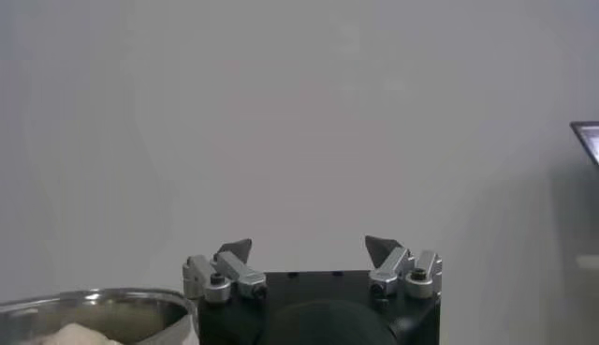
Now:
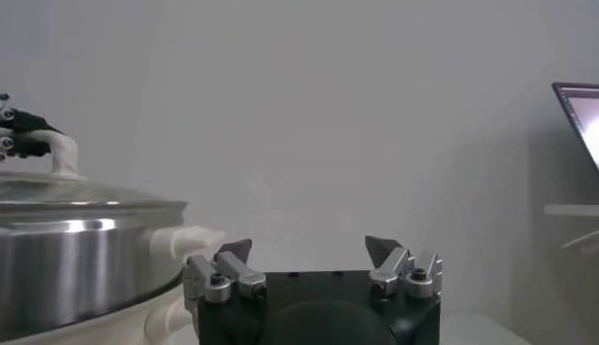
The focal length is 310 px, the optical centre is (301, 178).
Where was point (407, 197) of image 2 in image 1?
[423, 249]
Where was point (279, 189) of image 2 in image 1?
[289, 246]
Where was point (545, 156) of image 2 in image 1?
[567, 199]
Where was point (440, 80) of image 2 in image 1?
[449, 125]
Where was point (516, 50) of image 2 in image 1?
[527, 90]
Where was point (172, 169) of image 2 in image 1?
[181, 228]
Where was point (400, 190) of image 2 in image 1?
[414, 242]
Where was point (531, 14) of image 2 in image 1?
[539, 53]
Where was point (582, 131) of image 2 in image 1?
out of view
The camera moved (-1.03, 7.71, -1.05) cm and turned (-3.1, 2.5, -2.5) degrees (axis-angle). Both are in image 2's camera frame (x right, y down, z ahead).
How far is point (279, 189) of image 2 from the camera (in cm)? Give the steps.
Same point in image 1: (289, 246)
Lens distortion: small
Without the rotation = (289, 246) rotated by (3.1, -2.5, 2.5) degrees = (273, 228)
Disparity in y = 228 - 189 = 39 px
Pixels from centre = 228 - 178 = 50 px
Depth = (focal length × move down - pixels from centre × move ahead) / disparity = (310 × 7.71 - 50 × (-1.05)) / 39 = (2390.1 - (-52.5)) / 39 = 2442.6 / 39 = 62.6 cm
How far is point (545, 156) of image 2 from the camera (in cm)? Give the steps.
Same point in image 1: (567, 199)
Lens distortion: small
Without the rotation = (567, 199) rotated by (3.1, -2.5, 2.5) degrees = (543, 193)
Disparity in y = 193 - 156 = 37 px
Pixels from centre = 193 - 178 = 15 px
Depth = (focal length × move down - pixels from centre × move ahead) / disparity = (310 × 7.71 - 15 × (-1.05)) / 37 = (2390.1 - (-15.75)) / 37 = 2405.85 / 37 = 65.0 cm
